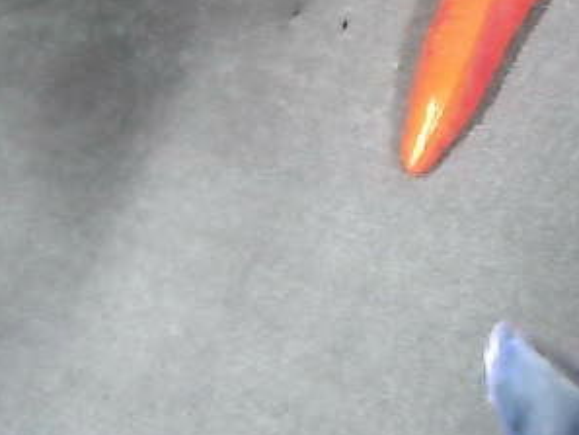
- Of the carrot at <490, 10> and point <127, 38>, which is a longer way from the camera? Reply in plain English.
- Point <127, 38> lies farther out.
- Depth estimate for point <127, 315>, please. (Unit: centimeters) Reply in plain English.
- Estimated at 36.0 cm.
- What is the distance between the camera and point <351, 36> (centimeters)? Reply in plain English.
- Roughly 39.0 cm from the viewpoint.
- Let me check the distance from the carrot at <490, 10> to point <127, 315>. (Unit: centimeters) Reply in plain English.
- Around 18.9 cm.
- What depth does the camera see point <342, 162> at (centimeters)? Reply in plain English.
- Around 36.8 cm.
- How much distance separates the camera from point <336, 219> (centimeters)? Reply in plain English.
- Somewhere near 36.0 cm.
